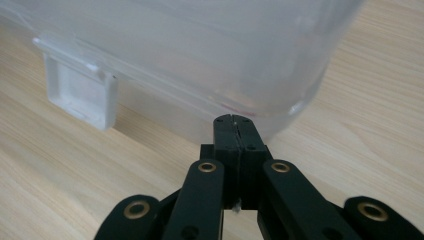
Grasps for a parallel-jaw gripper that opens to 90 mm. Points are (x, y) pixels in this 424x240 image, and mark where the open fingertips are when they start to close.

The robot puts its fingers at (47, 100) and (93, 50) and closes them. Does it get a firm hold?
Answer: Yes

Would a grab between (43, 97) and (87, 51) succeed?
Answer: Yes

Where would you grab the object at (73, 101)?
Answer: [[49, 108], [112, 54]]

